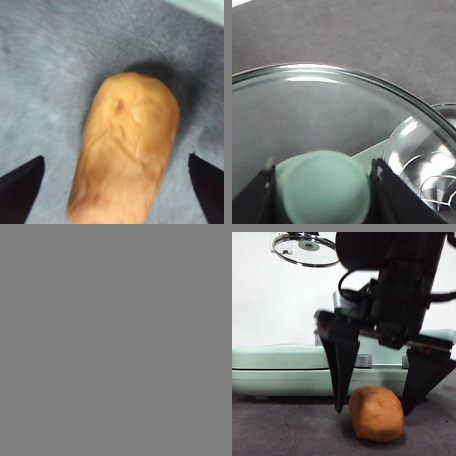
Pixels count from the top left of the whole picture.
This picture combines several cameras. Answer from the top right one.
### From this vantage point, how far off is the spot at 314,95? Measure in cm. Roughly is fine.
19 cm

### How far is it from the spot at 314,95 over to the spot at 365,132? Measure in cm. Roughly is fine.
3 cm

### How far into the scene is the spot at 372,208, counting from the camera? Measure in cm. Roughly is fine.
11 cm

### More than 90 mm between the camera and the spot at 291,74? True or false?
true

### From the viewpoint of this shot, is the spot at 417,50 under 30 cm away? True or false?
false

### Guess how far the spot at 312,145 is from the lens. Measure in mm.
190 mm

